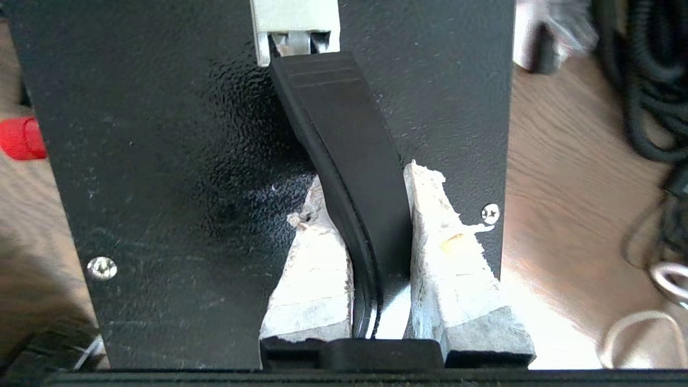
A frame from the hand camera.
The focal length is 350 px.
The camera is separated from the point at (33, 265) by 432 mm.
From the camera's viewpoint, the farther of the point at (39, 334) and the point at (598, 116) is the point at (598, 116).
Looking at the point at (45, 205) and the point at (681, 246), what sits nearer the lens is the point at (45, 205).
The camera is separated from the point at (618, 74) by 490 mm.
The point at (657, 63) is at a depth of 473 mm.
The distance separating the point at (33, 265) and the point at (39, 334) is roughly 91 mm.
